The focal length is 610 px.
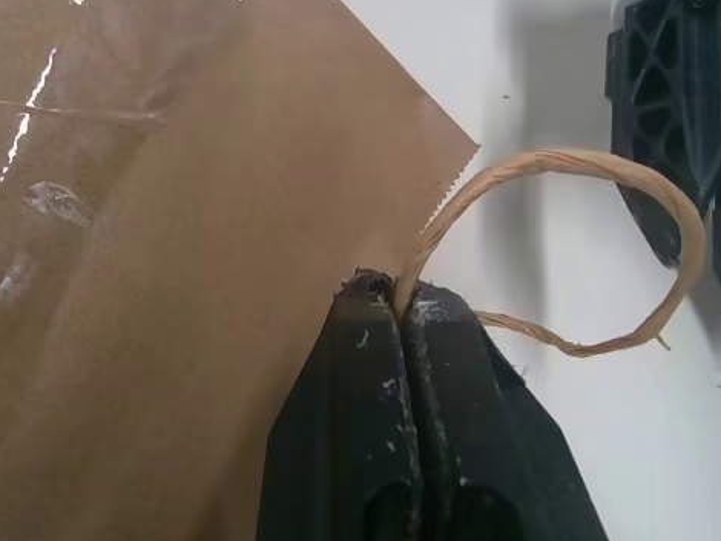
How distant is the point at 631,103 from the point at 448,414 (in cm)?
13.9

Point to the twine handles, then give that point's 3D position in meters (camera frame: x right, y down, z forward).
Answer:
[585,255], at (0.082, -0.006, 0.223)

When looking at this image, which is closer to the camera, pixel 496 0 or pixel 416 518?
pixel 416 518

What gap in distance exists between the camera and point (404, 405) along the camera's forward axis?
0.065 metres

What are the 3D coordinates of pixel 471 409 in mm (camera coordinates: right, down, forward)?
(11, 14, 64)

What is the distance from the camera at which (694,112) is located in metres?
0.150

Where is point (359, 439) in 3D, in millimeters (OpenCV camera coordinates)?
(0, 17, 61)

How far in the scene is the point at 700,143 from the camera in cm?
14.7

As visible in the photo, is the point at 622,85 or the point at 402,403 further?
the point at 622,85

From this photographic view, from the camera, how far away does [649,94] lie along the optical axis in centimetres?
16.2

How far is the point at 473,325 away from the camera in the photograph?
0.075 metres

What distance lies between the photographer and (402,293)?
0.271 feet

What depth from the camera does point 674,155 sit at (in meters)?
0.154

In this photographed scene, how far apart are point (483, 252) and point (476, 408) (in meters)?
0.153

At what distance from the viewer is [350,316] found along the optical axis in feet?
0.259

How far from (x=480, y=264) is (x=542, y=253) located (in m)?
0.027
